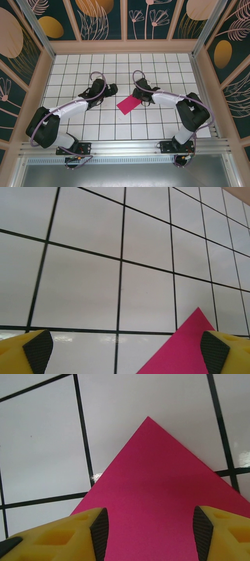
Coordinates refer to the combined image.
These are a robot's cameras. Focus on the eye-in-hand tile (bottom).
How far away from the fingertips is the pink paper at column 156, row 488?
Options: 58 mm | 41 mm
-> 41 mm
